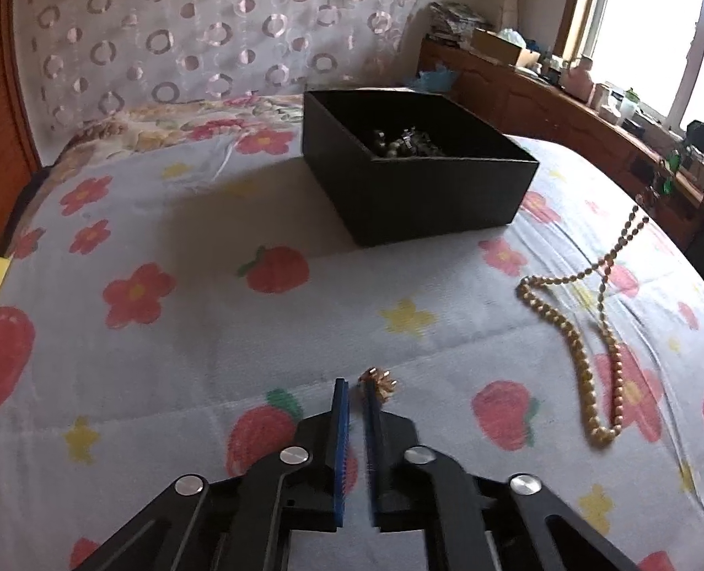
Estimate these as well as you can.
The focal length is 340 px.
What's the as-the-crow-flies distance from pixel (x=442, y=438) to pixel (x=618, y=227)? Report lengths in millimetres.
314 mm.

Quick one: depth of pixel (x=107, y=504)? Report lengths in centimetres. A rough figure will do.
9 cm.

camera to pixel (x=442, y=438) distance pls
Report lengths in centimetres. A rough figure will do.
12 cm.

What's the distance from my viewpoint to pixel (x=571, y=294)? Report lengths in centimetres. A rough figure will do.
19 cm.

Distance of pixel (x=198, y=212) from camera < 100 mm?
Nope.

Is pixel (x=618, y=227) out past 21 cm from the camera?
Yep.

